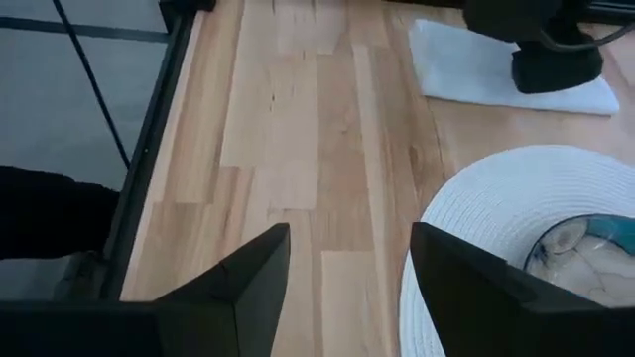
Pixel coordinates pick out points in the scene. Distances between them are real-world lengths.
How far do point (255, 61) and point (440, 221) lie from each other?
0.247m

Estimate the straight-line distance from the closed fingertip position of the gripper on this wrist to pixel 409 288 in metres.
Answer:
0.161

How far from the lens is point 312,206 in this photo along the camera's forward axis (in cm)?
27.1

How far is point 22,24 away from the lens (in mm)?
1333

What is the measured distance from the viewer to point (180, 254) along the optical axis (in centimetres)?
23.8

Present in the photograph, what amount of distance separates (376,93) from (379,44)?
0.083m

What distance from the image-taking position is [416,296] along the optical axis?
24.3 cm

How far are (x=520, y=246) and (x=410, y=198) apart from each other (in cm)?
10.0

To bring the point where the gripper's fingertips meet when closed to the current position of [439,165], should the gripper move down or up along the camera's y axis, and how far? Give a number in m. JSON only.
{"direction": "up", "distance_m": 0.033}

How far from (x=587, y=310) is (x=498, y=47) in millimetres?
452

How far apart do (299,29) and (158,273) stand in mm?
303

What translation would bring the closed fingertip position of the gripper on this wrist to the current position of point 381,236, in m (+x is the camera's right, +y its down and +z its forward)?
(0.041, 0.028, 0.156)

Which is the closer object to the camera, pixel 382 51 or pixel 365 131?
pixel 365 131

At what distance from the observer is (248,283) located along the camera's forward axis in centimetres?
6.4

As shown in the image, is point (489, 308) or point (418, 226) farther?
point (418, 226)

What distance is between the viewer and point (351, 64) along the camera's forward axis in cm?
36.1

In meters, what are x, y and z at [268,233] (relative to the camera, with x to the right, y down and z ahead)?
(-0.015, 0.015, 0.093)

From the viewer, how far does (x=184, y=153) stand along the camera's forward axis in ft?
0.919

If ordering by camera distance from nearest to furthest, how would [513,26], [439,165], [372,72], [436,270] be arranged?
[436,270], [513,26], [439,165], [372,72]

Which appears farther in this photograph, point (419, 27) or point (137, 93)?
point (137, 93)

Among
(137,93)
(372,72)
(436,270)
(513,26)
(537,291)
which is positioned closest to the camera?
(537,291)

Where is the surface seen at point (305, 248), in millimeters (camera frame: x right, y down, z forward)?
(-11, 53, 252)

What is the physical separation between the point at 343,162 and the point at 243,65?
15.3 cm

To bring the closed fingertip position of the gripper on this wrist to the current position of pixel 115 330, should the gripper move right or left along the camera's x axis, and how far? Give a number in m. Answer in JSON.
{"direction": "left", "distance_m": 0.033}

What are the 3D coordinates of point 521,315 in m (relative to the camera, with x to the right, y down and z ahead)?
(0.036, 0.024, 0.056)

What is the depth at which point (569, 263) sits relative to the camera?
10.20 inches

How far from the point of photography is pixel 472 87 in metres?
0.365
